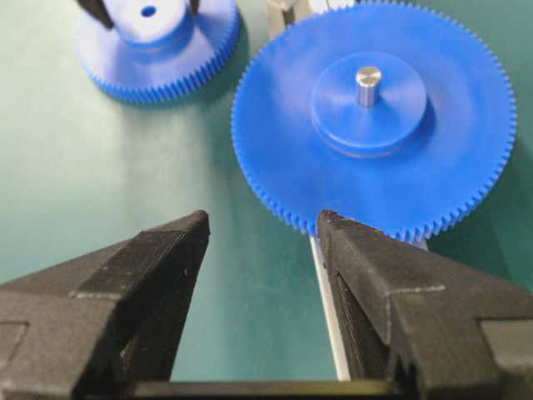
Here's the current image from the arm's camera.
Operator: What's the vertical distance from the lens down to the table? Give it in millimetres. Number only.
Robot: 306
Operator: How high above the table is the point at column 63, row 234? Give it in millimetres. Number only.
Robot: 0
